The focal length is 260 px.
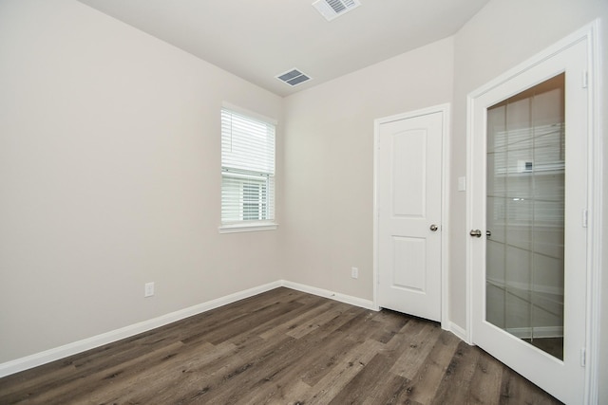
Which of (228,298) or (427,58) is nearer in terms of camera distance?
(427,58)

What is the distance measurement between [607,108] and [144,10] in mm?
3238

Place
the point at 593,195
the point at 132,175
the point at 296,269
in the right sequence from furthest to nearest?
the point at 296,269 → the point at 132,175 → the point at 593,195

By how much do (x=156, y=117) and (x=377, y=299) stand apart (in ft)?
9.99

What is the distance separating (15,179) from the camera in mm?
1863

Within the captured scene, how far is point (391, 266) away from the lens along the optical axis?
294cm

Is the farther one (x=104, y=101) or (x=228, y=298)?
(x=228, y=298)

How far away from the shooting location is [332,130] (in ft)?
11.3

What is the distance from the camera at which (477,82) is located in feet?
7.38

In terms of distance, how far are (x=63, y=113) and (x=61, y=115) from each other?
21 mm

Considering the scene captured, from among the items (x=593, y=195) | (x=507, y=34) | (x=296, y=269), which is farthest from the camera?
(x=296, y=269)

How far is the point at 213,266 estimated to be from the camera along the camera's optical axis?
308 cm

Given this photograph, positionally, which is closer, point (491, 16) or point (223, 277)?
point (491, 16)

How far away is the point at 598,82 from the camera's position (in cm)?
139

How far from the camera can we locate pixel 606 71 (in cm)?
135

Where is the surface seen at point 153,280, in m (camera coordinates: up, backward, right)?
(-0.76, -2.57, -1.47)

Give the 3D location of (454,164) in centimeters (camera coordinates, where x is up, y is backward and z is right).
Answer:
(36, -250, 143)

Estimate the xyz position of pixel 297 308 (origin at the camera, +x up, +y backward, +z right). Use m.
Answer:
(-1.24, -3.08, -0.07)

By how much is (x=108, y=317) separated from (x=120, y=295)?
0.19 meters

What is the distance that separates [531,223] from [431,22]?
74.3 inches

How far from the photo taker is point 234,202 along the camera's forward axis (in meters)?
3.39

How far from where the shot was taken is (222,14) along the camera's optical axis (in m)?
2.27

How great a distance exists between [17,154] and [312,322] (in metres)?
2.78
